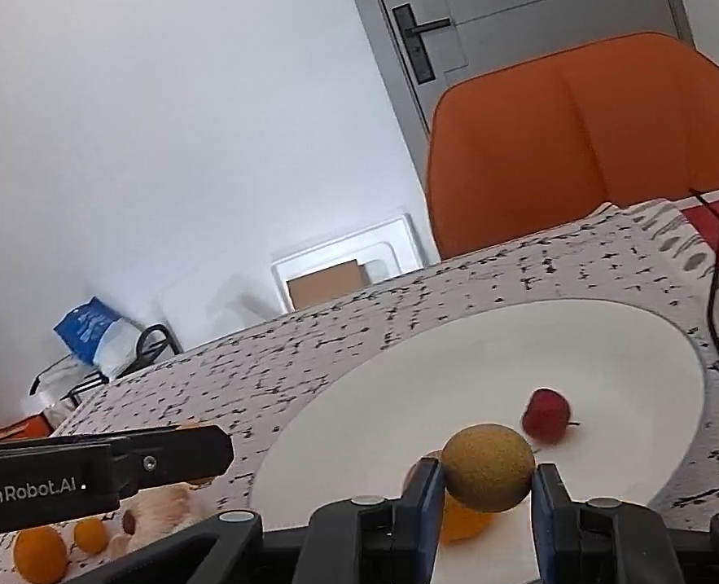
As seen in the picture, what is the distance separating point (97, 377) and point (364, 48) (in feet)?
4.763

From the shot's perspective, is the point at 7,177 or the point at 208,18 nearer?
the point at 208,18

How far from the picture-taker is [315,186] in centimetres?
185.9

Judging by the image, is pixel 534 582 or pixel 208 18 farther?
pixel 208 18

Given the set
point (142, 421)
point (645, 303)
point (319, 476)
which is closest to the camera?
point (319, 476)

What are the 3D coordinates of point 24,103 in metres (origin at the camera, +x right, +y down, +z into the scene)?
(-1.266, -0.687, 1.922)

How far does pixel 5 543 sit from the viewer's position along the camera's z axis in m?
0.410

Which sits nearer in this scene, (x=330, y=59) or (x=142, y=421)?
(x=142, y=421)

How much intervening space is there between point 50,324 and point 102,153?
0.736m

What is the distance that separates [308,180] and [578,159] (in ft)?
3.879

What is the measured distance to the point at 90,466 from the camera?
15.5 centimetres

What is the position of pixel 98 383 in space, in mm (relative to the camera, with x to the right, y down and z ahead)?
(-979, 314, 2092)

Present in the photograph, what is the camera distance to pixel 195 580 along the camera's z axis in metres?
0.072

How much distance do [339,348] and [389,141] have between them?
137.5 cm

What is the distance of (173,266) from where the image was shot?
80.72 inches

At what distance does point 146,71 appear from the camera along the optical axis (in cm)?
182.1

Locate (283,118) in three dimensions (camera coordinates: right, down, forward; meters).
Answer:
(-0.245, -0.524, 1.802)

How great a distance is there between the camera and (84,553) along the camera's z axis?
35.9cm

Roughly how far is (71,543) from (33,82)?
2039mm

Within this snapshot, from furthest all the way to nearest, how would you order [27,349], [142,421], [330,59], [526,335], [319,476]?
[27,349] > [330,59] > [142,421] > [526,335] > [319,476]

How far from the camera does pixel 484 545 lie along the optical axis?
0.733 ft

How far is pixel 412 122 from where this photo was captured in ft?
5.672

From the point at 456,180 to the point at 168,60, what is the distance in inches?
56.01
